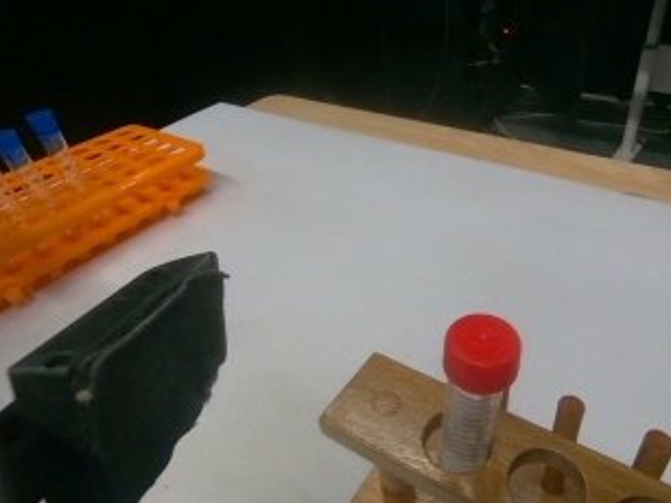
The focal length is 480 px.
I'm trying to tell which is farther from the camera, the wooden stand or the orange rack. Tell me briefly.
The orange rack, I'd say.
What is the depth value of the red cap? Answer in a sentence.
It's 128mm away.
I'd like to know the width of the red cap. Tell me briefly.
roughly 19mm
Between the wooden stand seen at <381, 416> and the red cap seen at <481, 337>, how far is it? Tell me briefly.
~56mm
